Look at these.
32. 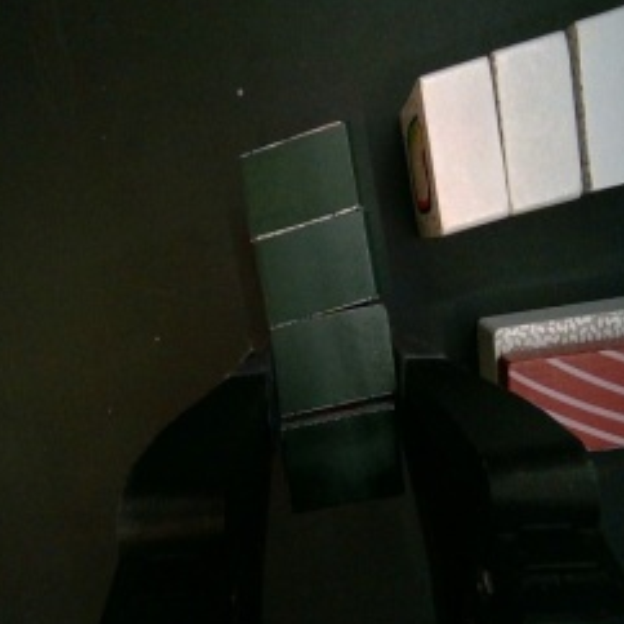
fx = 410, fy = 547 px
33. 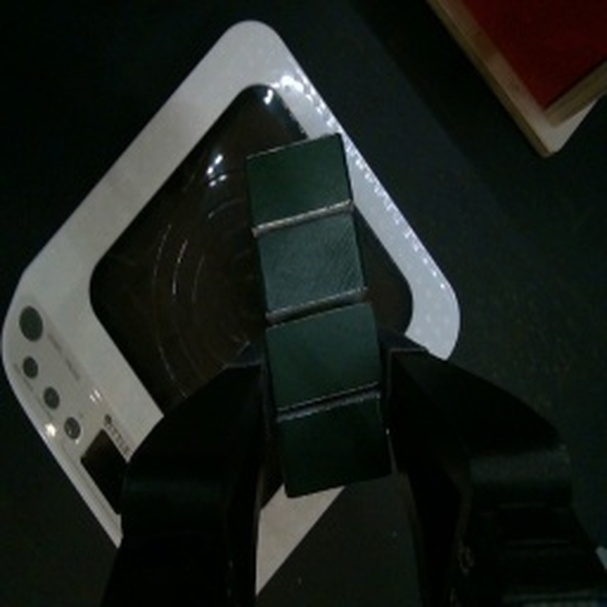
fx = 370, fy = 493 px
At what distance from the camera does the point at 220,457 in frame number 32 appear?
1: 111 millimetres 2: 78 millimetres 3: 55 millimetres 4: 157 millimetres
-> 2
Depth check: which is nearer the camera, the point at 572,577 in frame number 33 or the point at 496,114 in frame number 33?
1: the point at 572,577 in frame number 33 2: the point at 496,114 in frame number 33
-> 1
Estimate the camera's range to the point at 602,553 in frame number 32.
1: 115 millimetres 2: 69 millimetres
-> 2
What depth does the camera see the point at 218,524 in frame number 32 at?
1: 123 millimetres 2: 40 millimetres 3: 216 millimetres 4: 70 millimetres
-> 4
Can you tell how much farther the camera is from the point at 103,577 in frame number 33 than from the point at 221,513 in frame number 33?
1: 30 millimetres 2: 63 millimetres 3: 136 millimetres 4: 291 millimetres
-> 3
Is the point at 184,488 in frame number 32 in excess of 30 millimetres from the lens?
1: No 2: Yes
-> 2
